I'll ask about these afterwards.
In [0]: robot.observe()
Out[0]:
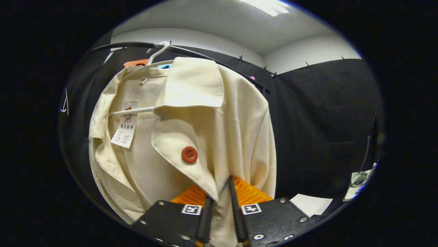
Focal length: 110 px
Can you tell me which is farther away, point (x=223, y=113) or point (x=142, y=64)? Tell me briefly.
Point (x=142, y=64).
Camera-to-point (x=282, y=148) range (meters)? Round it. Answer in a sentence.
Its depth is about 1.09 m.
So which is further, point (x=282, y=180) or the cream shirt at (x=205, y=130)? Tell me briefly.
Farther: point (x=282, y=180)
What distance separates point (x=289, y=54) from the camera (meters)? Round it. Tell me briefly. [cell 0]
Somewhere near 1.35 m.
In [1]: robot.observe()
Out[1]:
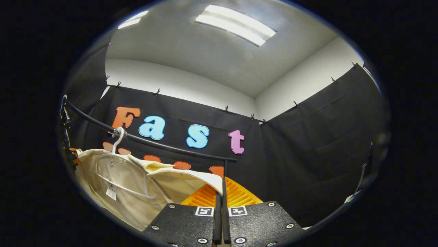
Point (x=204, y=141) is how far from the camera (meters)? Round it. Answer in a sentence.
I'd say 0.96 m.
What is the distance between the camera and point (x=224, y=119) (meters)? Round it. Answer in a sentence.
I'd say 1.21 m.
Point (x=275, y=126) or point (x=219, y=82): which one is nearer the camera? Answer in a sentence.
The nearer one is point (x=275, y=126).
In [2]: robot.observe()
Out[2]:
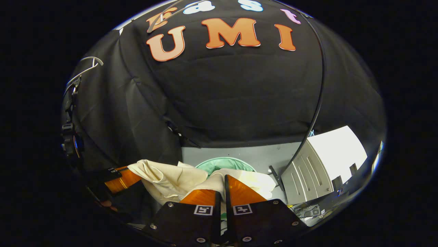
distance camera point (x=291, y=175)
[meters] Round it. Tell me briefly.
About 0.56 m from the camera.
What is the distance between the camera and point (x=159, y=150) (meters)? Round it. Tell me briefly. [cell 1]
Maybe 0.76 m.
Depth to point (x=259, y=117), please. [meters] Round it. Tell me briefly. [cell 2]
Maybe 0.89 m.
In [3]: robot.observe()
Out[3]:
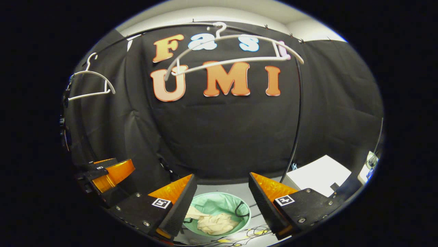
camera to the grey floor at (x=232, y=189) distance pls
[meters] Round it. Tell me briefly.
Approximately 1.02 m.
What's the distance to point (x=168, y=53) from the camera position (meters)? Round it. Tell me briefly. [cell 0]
About 0.69 m from the camera.
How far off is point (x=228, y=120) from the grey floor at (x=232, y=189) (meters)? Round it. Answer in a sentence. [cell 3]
My estimate is 0.86 m.
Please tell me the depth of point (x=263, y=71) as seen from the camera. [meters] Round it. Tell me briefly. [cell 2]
Around 0.64 m.
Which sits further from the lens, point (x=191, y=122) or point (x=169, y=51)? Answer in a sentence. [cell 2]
Point (x=191, y=122) lies farther out.
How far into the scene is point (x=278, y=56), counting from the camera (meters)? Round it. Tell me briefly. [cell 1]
Somewhere near 1.37 m.
